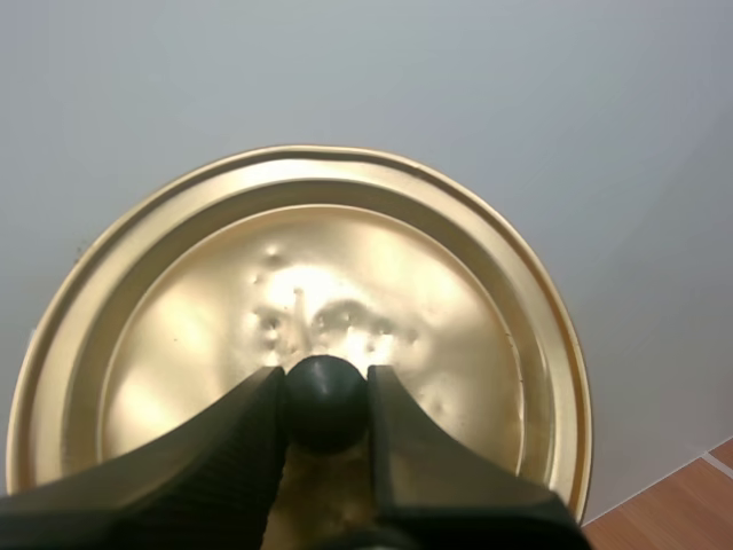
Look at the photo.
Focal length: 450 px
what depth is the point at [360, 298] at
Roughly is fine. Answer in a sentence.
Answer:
The camera is separated from the point at [360, 298] by 0.15 m.
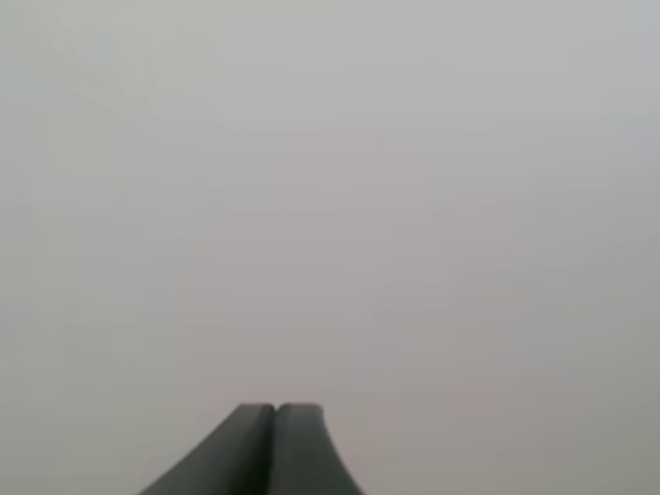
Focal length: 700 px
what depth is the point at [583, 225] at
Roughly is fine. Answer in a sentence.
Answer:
The camera is separated from the point at [583, 225] by 0.45 m.
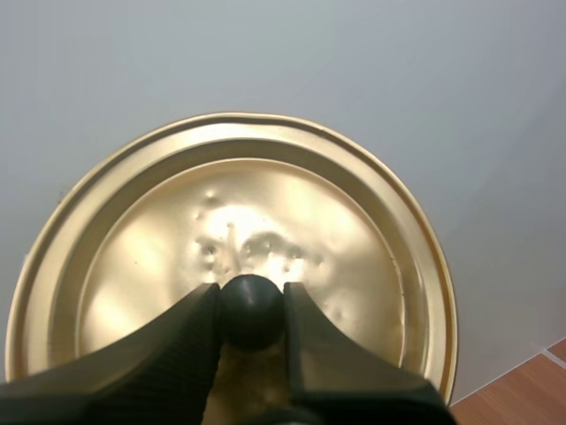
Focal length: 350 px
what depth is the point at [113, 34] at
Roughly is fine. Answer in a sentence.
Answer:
The camera is separated from the point at [113, 34] by 0.25 m.
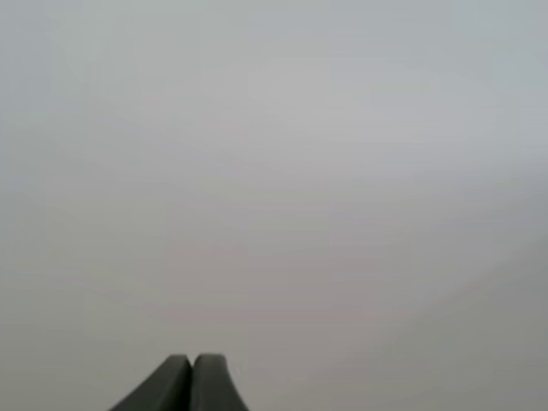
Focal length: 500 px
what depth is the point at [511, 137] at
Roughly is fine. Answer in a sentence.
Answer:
The camera is separated from the point at [511, 137] by 0.49 m.
